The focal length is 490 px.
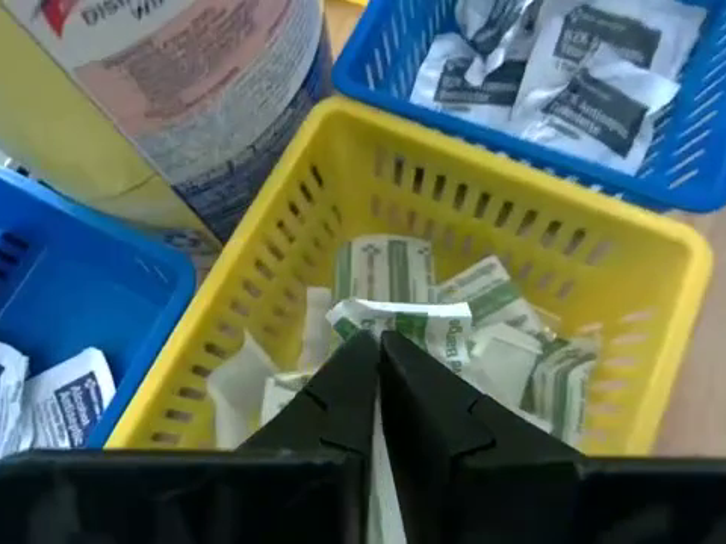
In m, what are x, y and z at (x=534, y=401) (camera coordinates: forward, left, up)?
(0.147, -0.050, -0.038)

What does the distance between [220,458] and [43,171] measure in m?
0.124

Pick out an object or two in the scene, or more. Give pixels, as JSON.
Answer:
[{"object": "green-and-white strip packet", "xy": [395, 302]}]

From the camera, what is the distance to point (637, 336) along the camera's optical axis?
0.424 feet

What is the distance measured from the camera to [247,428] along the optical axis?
0.446 ft

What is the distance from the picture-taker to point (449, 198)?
15.5cm

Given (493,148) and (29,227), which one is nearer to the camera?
(493,148)

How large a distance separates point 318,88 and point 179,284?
0.231 feet

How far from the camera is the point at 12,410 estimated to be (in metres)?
0.174

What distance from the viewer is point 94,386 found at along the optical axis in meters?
0.177

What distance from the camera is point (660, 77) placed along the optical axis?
6.82 inches

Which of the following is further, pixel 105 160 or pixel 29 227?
pixel 29 227

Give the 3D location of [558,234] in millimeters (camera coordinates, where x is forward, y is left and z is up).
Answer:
(145, -56, 11)

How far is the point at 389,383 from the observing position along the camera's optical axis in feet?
0.291

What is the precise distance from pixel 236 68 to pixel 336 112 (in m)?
0.042

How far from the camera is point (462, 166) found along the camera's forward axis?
0.461 ft

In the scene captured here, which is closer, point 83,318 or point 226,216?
point 226,216

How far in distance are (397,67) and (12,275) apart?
0.174 m
